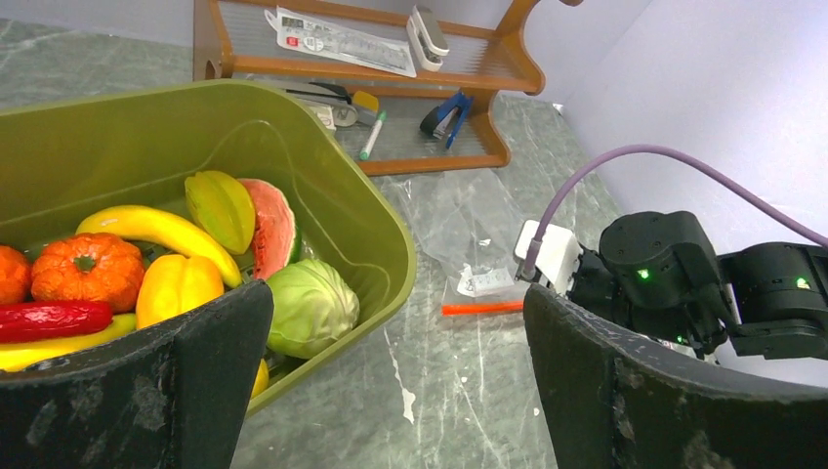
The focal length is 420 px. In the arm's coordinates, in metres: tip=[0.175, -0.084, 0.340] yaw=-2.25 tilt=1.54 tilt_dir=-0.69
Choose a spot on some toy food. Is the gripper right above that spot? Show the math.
Toy food: at (171, 283)
Going straight down, the gripper lands at: (263, 451)
Offset right in the picture ≈ -0.111 m
Offset up in the picture ≈ 0.104 m
Picture right, in the arm's axes = (cos(yaw), sin(yaw)) = (cos(-2.25), sin(-2.25)) = (-0.628, -0.778)
Picture up, in the arm's axes = (-sin(yaw), cos(yaw)) = (0.778, -0.628)
Move = offset right × picture right + offset up × picture up = -0.111 × (-0.628, -0.778) + 0.104 × (0.778, -0.628) = (0.151, 0.021) m
New position = tip + move = (0.175, -0.084) + (0.151, 0.021) = (0.326, -0.063) m
Distance to move = √(0.151² + 0.021²) = 0.152 m
Lined up (within 0.02 m)? 0.152 ≥ 0.02, so no
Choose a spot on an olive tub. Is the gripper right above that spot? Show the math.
Olive tub: at (343, 187)
Going straight down, the gripper lands at: (263, 451)
Offset right in the picture ≈ 0.012 m
Offset up in the picture ≈ 0.221 m
Picture right, in the arm's axes = (cos(yaw), sin(yaw)) = (cos(-2.25), sin(-2.25)) = (-0.628, -0.778)
Picture up, in the arm's axes = (-sin(yaw), cos(yaw)) = (0.778, -0.628)
Move = offset right × picture right + offset up × picture up = 0.012 × (-0.628, -0.778) + 0.221 × (0.778, -0.628) = (0.164, -0.148) m
New position = tip + move = (0.175, -0.084) + (0.164, -0.148) = (0.339, -0.232) m
Distance to move = √(0.164² + (-0.148)²) = 0.221 m
Lined up (within 0.02 m)? 0.221 ≥ 0.02, so no
